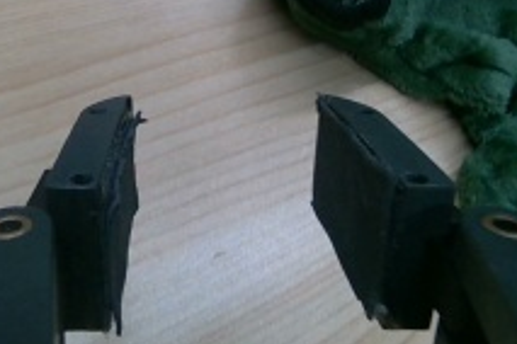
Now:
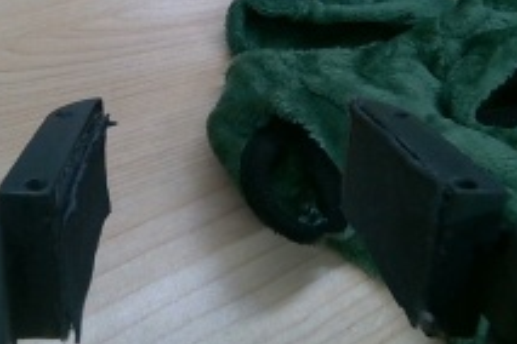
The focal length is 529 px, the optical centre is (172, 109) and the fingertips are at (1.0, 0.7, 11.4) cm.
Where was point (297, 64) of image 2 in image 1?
out of view
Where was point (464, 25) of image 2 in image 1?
out of view
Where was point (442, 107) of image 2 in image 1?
out of view
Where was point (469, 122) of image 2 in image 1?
out of view
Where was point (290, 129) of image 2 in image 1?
out of view
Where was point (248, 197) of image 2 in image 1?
[296, 1]
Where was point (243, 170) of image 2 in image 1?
out of view
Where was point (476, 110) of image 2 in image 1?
out of view
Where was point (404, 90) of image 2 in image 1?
out of view
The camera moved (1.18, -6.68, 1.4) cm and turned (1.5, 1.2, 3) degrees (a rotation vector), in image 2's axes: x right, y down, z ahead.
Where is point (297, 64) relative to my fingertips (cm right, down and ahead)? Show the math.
In image 1: out of view, so can't triangulate
Estimated depth ≈ 21.8 cm
Right of the camera = (x − centre x) × depth ÷ focal length = (297 − 172) × 21.8 ÷ 529 = 5.2 cm
Down from the camera = (y − centre y) × depth ÷ focal length = (64 − 109) × 21.8 ÷ 529 = -1.9 cm
Offset = (right, down, depth) − fingertips = (5.2, -1.9, 21.8) − (1.0, 0.7, 11.4) = (4.2, -2.6, 10.4) cm
Is that point where the fingertips would close? no
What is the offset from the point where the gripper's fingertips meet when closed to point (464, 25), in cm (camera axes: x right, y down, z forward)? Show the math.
In image 1: out of view, so can't triangulate
Estimated depth ≈ 22.7 cm
Right of the camera = (x − centre x) × depth ÷ focal length = (464 − 172) × 22.7 ÷ 529 = 12.5 cm
Down from the camera = (y − centre y) × depth ÷ focal length = (25 − 109) × 22.7 ÷ 529 = -3.6 cm
Offset = (right, down, depth) − fingertips = (12.5, -3.6, 22.7) − (1.0, 0.7, 11.4) = (11.5, -4.3, 11.3) cm
Is that point where the fingertips would close? no
